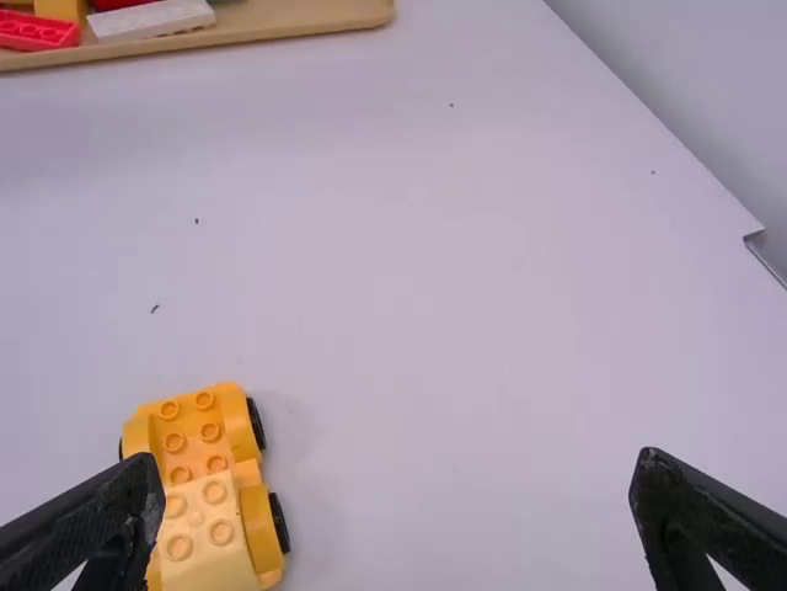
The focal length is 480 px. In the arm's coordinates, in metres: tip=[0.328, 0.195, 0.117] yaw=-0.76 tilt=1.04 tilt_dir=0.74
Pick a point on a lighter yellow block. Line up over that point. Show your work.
Lighter yellow block: at (203, 531)
Spot straight below the gripper: (361, 558)
Offset right in the picture ≈ -0.064 m
Offset up in the picture ≈ 0.006 m
Picture right, in the arm's axes = (cos(yaw), sin(yaw)) = (cos(-0.76), sin(-0.76)) = (0.725, -0.689)
Picture up, in the arm's axes = (-sin(yaw), cos(yaw)) = (0.689, 0.725)
Move = offset right * picture right + offset up * picture up = -0.064 * (0.725, -0.689) + 0.006 * (0.689, 0.725) = (-0.042, 0.048) m
New position = tip + move = (0.328, 0.195) + (-0.042, 0.048) = (0.286, 0.243) m
Distance to move = sqrt((-0.042)^2 + 0.048^2) = 0.064 m
Lined up before the move (within 0.02 m)? 0.064 >= 0.02, so no
